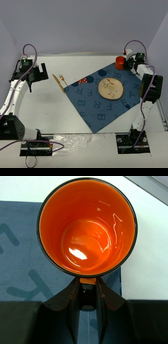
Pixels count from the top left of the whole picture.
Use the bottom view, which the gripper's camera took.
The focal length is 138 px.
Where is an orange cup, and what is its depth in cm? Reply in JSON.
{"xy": [87, 228], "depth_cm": 15.4}
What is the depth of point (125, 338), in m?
0.04
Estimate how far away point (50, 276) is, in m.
0.19
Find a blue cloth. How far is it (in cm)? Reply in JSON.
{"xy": [5, 264], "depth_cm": 18.6}
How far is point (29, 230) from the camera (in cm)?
19.4
